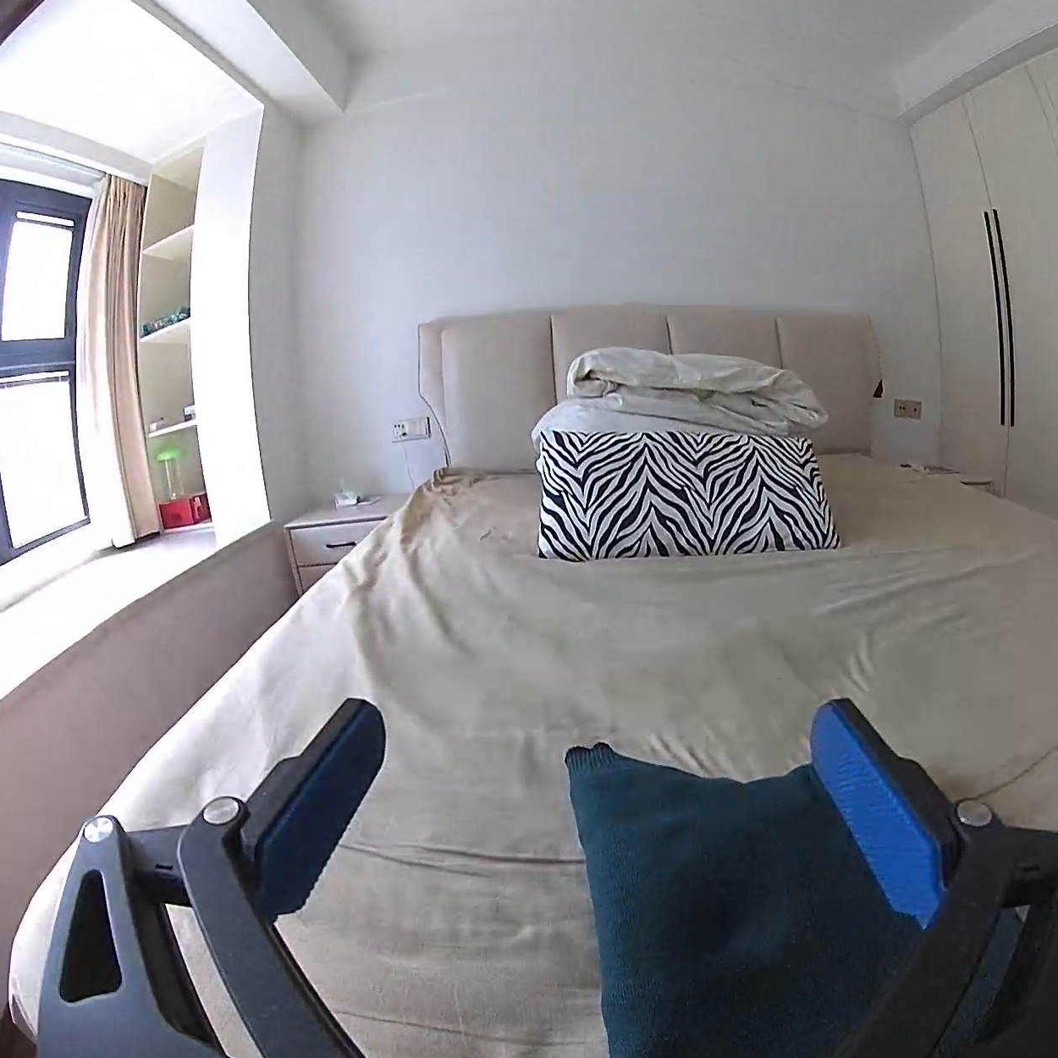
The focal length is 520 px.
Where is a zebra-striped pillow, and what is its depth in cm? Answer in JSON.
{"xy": [683, 491], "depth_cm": 92.7}
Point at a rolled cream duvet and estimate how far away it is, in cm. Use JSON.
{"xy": [692, 385], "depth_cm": 106.2}
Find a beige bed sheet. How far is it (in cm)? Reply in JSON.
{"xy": [594, 640], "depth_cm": 60.0}
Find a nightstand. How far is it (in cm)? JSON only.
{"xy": [339, 530], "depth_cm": 169.3}
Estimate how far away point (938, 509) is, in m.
1.033
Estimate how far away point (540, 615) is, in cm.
67.7
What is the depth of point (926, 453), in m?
2.098
